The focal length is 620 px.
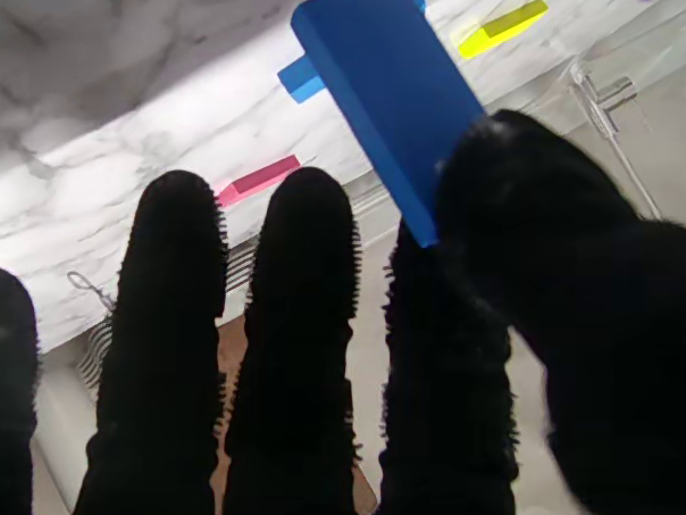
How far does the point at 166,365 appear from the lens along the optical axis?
0.093 m

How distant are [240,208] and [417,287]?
0.988 ft

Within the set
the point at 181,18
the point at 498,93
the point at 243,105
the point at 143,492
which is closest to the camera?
the point at 143,492

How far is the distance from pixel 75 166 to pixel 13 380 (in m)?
0.063

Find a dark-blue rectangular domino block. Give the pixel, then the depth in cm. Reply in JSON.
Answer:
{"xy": [388, 99], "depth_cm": 9.1}

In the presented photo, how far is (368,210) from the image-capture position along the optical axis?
2.433 feet

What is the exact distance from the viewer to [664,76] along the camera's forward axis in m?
0.919

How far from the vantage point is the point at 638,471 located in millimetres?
54

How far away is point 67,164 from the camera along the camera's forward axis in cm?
13.9

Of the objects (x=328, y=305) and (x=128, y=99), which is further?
(x=128, y=99)

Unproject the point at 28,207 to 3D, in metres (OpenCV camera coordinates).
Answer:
(-0.081, -0.013, 0.152)

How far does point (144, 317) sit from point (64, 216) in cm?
10.1

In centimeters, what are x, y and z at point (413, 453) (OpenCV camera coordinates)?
(1.1, 3.2, 10.6)

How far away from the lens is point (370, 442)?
0.678 meters

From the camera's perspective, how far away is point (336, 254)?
10.4 cm

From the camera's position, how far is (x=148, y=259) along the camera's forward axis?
0.093m

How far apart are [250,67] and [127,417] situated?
0.095 m

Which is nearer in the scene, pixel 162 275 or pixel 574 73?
pixel 162 275
